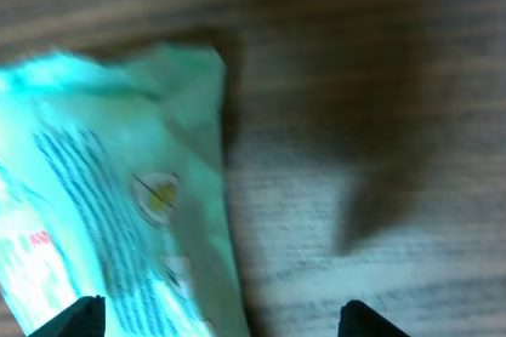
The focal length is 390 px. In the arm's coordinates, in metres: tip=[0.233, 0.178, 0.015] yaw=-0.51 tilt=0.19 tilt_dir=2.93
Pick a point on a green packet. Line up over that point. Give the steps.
Green packet: at (111, 121)
Where the gripper would land: (237, 265)
Gap right in the image: about -0.028 m
Gap up in the image: about 0.044 m
Image right, in the arm's axes = (cos(yaw), sin(yaw)) = (cos(-0.51), sin(-0.51)) = (0.873, -0.488)
Image up, in the arm's axes = (-sin(yaw), cos(yaw)) = (0.488, 0.873)
Move = gap right * image right + gap up * image up = -0.028 * (0.873, -0.488) + 0.044 * (0.488, 0.873) = (-0.003, 0.052) m
Target = tip + move = (0.233, 0.178) + (-0.003, 0.052) = (0.230, 0.230) m
Length of the move = sqrt((-0.003)^2 + 0.052^2) = 0.052 m
Lined up before the move (within 0.02 m)? 0.052 >= 0.02, so no
